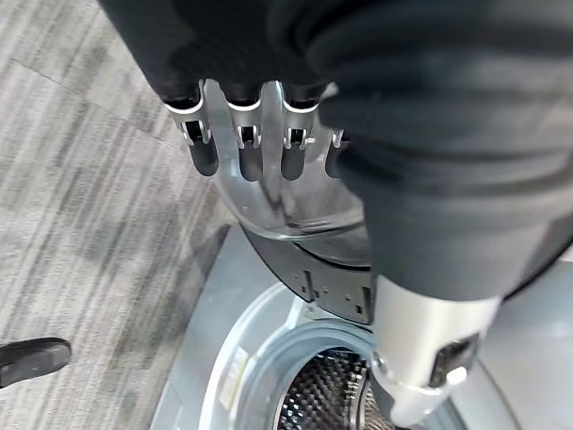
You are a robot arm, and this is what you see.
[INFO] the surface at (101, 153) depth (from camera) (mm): 532
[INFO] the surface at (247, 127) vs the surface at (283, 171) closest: surface at (247, 127)
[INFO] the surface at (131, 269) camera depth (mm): 569
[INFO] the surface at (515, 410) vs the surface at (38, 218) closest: surface at (515, 410)
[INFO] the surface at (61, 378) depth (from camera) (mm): 508
